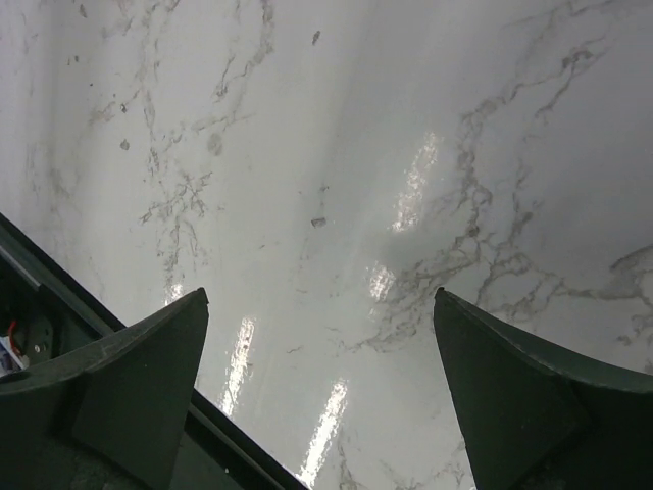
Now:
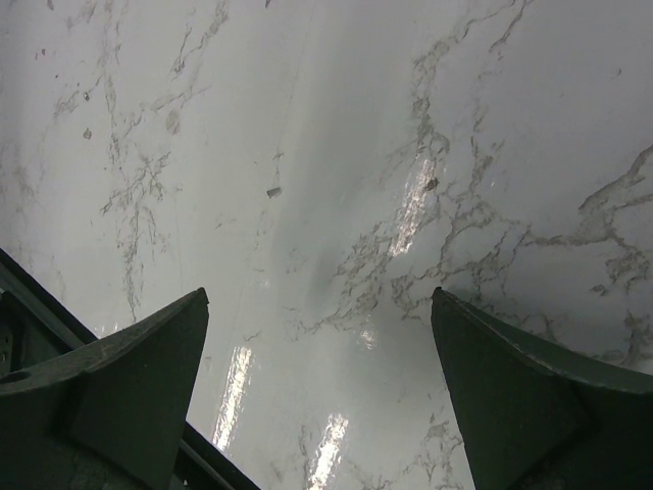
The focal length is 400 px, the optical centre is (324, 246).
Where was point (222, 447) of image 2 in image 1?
[263, 443]
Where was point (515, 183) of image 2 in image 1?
[552, 239]
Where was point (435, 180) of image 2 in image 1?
[476, 228]
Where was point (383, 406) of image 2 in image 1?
[417, 420]
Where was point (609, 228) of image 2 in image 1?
[637, 288]
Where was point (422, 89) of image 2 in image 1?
[468, 143]
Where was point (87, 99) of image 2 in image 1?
[124, 111]
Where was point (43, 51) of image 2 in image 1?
[76, 58]
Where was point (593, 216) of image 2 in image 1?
[622, 276]
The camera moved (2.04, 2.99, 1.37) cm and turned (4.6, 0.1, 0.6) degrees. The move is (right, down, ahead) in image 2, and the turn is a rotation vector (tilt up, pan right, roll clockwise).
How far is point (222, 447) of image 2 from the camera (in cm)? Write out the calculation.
Match in image 1: (263, 443)
Lens distortion: small
Corrected for the turn = (263, 443) rotated by (-4.6, -0.1, -0.6) degrees = (262, 485)
Parallax in x = 262 − 222 = 40 px
Pixels from centre = 262 − 324 = -62 px
Depth = (focal length × move right − pixels from centre × move ahead) ÷ parallax = (400 × 2.04 − (-62) × 1.37) ÷ 40 = (816 − (-84.94)) ÷ 40 = 900.94 ÷ 40 = 22.5 cm
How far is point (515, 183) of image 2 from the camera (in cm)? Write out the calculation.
Match in image 1: (552, 239)
Lens distortion: small
Corrected for the turn = (552, 239) rotated by (-4.6, -0.1, -0.6) degrees = (552, 269)
Parallax in y = 269 − 183 = 86 px
Pixels from centre = 269 − 246 = 23 px
Depth = (focal length × move down − pixels from centre × move ahead) ÷ parallax = (400 × 2.99 − 23 × 1.37) ÷ 86 = (1196 − 31.51) ÷ 86 = 1164.49 ÷ 86 = 13.5 cm
